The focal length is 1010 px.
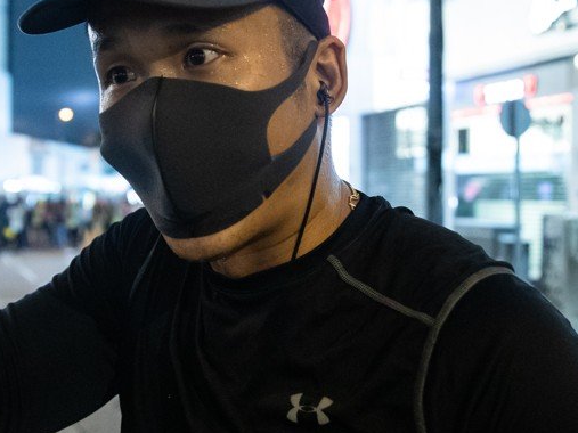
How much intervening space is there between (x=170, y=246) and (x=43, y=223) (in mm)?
33217

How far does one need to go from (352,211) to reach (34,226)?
33.4 m

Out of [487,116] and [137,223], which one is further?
[487,116]

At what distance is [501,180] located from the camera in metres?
17.7

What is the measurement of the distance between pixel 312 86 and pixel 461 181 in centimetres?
1759

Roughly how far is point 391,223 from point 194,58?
373mm

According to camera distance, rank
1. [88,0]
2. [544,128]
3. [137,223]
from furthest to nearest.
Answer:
[544,128] > [137,223] > [88,0]

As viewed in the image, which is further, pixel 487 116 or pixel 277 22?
pixel 487 116

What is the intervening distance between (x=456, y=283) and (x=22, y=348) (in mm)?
796

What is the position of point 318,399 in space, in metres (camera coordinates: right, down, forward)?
(0.04, 0.24, 1.33)

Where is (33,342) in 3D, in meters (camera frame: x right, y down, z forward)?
(-0.44, 0.22, 1.72)

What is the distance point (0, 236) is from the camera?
3250 centimetres

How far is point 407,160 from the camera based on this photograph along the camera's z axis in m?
21.1

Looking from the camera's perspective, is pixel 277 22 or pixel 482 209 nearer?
pixel 277 22

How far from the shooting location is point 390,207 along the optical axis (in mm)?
1653

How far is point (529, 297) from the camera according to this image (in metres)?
1.29

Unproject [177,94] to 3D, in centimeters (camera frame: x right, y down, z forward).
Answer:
(-16, -17, 142)

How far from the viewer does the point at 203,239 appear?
1.42 m

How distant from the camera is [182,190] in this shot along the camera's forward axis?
1434 millimetres

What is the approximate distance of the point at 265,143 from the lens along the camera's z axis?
1447mm

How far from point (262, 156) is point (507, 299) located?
407mm

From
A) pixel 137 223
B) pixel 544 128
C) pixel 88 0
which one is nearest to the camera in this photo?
pixel 88 0

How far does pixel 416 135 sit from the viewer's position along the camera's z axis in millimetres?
20441
